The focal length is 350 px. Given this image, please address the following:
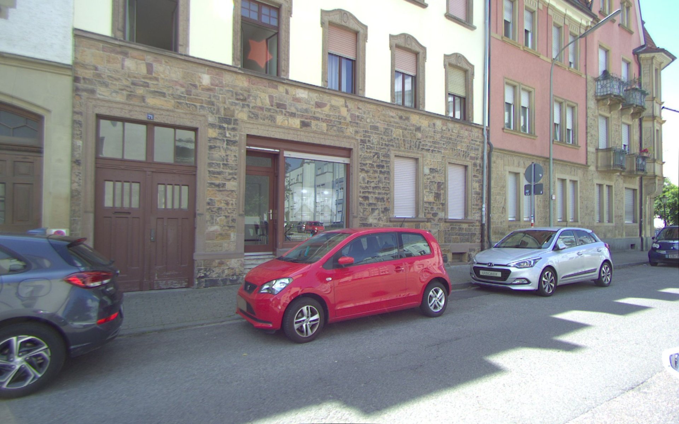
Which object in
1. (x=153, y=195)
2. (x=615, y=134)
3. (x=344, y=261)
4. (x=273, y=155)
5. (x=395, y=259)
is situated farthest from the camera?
(x=615, y=134)

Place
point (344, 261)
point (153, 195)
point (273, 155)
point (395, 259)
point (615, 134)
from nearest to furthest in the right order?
1. point (344, 261)
2. point (395, 259)
3. point (153, 195)
4. point (273, 155)
5. point (615, 134)

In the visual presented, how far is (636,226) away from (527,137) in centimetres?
1084

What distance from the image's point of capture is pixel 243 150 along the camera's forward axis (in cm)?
818

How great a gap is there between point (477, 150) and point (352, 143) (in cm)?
539

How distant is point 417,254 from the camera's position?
18.8ft

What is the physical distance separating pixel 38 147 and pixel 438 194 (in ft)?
33.0

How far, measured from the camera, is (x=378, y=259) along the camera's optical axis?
5.30 meters

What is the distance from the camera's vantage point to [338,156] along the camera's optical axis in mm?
9686

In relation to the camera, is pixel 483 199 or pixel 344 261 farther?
pixel 483 199

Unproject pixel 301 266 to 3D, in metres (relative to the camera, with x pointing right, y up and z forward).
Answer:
(-0.54, -0.67, 4.66)

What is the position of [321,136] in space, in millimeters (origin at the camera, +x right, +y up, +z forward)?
(-549, 1973, 9221)

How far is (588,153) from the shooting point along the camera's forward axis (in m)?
16.9

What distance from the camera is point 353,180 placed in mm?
9725

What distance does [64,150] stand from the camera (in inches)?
250

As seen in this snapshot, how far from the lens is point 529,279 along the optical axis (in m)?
7.28

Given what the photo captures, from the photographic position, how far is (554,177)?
1555 cm

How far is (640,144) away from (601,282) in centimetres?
1609

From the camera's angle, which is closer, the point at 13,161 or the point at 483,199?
the point at 13,161

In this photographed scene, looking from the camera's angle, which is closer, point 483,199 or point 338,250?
point 338,250

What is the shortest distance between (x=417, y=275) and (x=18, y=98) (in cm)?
743

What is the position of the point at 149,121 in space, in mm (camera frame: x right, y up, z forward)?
(-4011, 1860, 7248)

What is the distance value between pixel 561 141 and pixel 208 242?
51.2 feet
